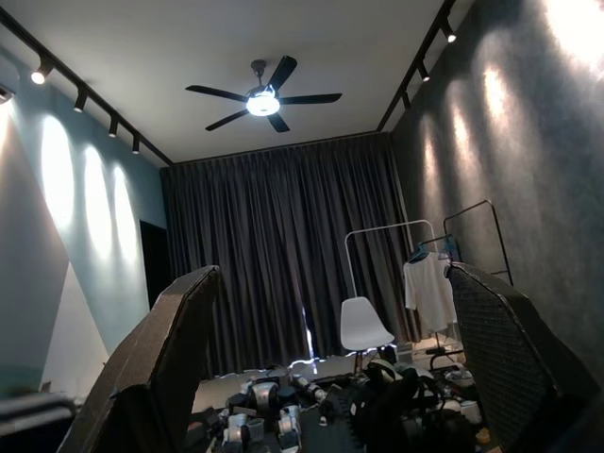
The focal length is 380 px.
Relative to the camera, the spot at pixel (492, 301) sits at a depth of 9.1 cm.
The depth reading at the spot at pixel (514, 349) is 8.0 cm.
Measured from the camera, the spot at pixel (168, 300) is 8.2 cm away.
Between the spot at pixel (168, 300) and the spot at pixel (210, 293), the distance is 1.8 cm.
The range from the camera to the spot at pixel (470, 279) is 9.6 cm.
